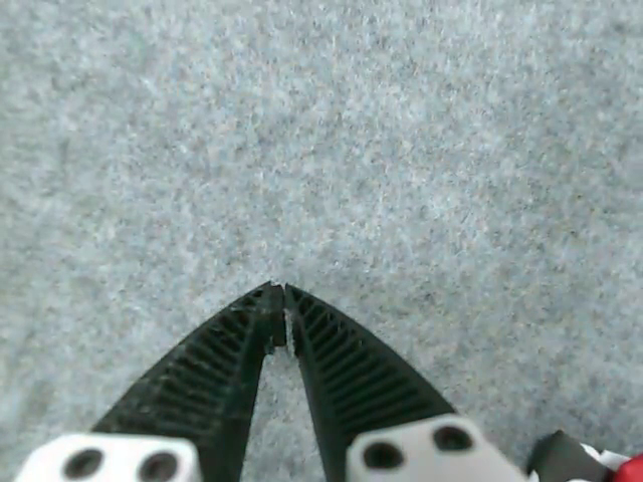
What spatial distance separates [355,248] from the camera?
0.14 meters

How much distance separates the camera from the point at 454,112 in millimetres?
135

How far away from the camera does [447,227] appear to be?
138mm

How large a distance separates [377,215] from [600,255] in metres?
0.07

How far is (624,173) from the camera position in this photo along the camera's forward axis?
0.470 ft

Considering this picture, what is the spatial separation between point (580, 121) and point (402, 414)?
10.9 centimetres

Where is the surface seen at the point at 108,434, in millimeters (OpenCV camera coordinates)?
(-35, 34, 78)

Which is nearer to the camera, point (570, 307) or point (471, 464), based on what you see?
point (471, 464)

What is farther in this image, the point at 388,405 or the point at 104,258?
the point at 104,258

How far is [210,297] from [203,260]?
11 mm

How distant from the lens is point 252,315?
0.11 meters

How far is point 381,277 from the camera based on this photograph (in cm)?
13.7

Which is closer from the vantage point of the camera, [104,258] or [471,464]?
[471,464]

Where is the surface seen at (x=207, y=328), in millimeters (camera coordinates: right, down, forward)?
(-26, 22, 109)

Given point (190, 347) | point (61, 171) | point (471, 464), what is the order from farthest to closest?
1. point (61, 171)
2. point (190, 347)
3. point (471, 464)

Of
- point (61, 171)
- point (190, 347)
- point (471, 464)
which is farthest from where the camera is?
point (61, 171)

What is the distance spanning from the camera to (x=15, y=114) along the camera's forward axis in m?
0.12

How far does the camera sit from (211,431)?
8.1 centimetres

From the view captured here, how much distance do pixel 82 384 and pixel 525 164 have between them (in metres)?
0.14

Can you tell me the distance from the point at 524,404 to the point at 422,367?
0.121ft

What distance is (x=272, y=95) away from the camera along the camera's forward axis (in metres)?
0.13

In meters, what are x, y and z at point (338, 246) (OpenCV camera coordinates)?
(0.007, 0.003, 0.135)
